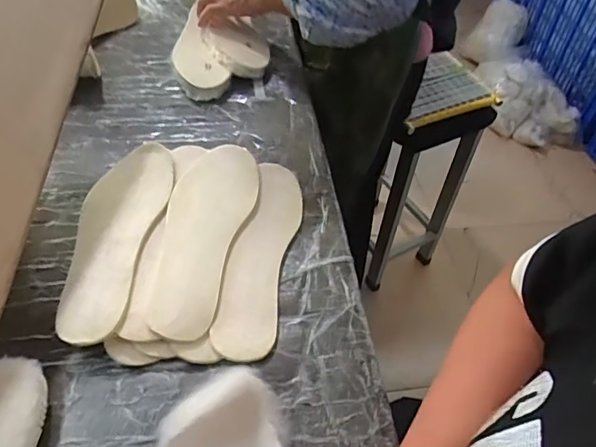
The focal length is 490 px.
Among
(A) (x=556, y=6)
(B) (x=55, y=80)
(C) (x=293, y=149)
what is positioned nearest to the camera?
(B) (x=55, y=80)

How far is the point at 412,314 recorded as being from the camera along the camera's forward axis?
1.489 m

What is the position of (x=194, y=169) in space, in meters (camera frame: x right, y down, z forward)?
(-0.122, -0.063, 0.576)

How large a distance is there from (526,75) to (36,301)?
6.425ft

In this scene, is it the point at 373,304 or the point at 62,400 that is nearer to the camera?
the point at 62,400

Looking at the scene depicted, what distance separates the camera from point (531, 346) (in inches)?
13.53

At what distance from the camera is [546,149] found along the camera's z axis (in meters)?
1.887

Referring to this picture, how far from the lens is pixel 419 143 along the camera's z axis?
40.66 inches

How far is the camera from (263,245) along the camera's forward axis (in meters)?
0.527

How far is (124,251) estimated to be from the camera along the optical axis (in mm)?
493

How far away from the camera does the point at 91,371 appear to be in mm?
439

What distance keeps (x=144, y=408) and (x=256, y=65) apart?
19.89 inches

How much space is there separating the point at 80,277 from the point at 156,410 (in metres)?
0.149

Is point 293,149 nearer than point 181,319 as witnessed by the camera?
No

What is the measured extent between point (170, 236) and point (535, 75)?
1868 mm

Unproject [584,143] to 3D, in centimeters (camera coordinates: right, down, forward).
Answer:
(110.2, -30.9, 189.0)

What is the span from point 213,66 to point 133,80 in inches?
4.83

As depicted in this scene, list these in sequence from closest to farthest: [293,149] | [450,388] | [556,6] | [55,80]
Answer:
[450,388] < [55,80] < [293,149] < [556,6]

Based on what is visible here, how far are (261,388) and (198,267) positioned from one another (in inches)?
5.50

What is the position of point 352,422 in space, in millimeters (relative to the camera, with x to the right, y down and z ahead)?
(46, 168, 414)

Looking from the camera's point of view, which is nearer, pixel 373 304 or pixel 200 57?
pixel 200 57

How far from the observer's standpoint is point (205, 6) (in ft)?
2.420

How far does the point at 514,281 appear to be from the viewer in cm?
37.9
